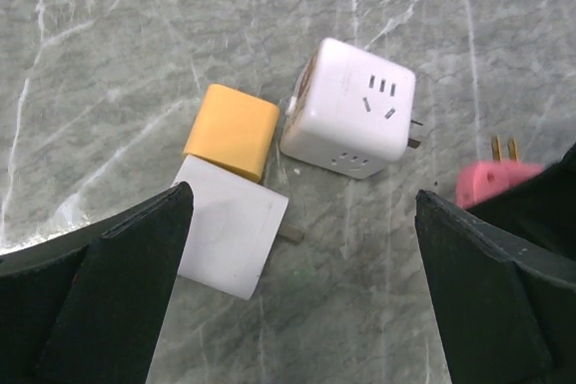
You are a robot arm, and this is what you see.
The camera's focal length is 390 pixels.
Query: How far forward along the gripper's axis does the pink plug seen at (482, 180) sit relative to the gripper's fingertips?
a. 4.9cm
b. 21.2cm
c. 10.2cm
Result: a.
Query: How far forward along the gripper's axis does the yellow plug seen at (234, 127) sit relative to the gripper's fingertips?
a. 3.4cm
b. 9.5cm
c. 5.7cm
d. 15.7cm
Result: c.
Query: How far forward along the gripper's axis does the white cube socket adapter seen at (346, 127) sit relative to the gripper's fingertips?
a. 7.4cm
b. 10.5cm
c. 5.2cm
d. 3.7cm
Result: c.
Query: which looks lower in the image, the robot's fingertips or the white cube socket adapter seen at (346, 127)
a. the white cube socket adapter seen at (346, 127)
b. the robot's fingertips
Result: b.
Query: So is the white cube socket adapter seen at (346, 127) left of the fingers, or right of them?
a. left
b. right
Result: b.
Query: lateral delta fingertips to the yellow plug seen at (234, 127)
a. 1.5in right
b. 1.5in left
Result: b.
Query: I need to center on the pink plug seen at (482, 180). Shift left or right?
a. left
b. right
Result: b.
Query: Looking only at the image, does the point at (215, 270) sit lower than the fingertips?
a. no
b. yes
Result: b.
